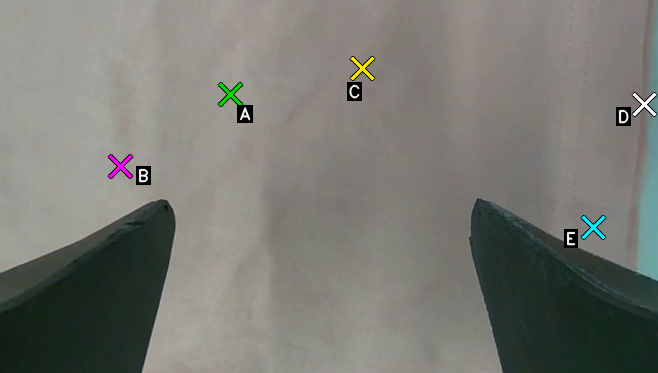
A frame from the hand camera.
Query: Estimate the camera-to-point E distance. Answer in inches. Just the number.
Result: 7.0
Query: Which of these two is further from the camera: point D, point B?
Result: point B
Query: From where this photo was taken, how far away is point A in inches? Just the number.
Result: 7.8
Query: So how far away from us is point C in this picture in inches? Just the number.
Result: 7.5
